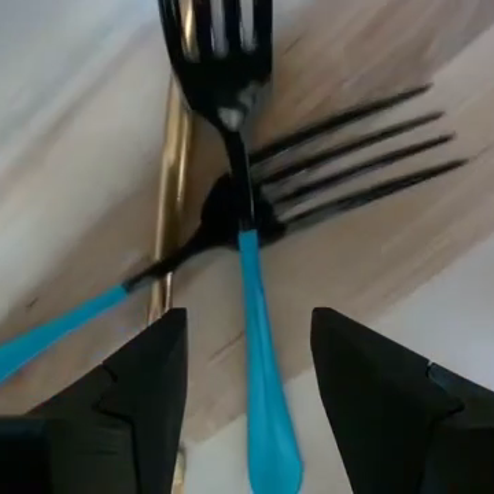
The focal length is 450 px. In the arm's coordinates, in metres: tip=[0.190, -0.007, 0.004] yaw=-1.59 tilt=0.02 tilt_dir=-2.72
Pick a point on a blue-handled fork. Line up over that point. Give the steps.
Blue-handled fork: at (255, 360)
Where the gripper would land: (247, 307)
Offset right in the image ≈ 0.003 m
Offset up in the image ≈ -0.017 m
Image right, in the arm's axes = (cos(yaw), sin(yaw)) = (cos(-1.59), sin(-1.59)) = (-0.019, -1.000)
Image up, in the arm's axes = (-sin(yaw), cos(yaw)) = (1.000, -0.019)
Move = offset right × image right + offset up × image up = 0.003 × (-0.019, -1.000) + (-0.017) × (1.000, -0.019) = (-0.017, -0.003) m
New position = tip + move = (0.190, -0.007) + (-0.017, -0.003) = (0.173, -0.010) m
Length of the move = √((-0.017)² + (-0.003)²) = 0.017 m
Lined up before the move (within 0.02 m)? 0.017 < 0.02, so yes
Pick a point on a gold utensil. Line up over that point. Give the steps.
Gold utensil: at (169, 179)
Where the gripper would land: (247, 307)
Offset right in the image ≈ -0.020 m
Offset up in the image ≈ 0.035 m
Image right, in the arm's axes = (cos(yaw), sin(yaw)) = (cos(-1.59), sin(-1.59)) = (-0.019, -1.000)
Image up, in the arm's axes = (-sin(yaw), cos(yaw)) = (1.000, -0.019)
Move = offset right × image right + offset up × image up = -0.020 × (-0.019, -1.000) + 0.035 × (1.000, -0.019) = (0.035, 0.019) m
New position = tip + move = (0.190, -0.007) + (0.035, 0.019) = (0.225, 0.012) m
Length of the move = √(0.035² + 0.019²) = 0.040 m
Lined up before the move (within 0.02 m)? 0.040 ≥ 0.02, so no
